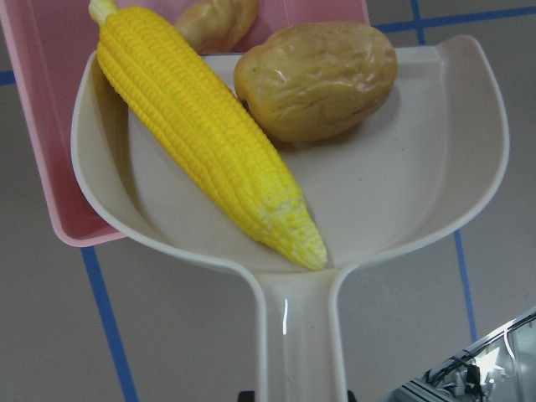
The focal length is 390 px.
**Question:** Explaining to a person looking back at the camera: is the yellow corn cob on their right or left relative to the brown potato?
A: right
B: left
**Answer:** A

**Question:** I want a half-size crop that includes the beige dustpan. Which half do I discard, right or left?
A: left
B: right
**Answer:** A

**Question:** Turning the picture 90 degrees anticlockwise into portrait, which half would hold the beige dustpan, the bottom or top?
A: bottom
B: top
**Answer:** B

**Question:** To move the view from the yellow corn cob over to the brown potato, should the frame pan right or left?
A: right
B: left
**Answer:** A

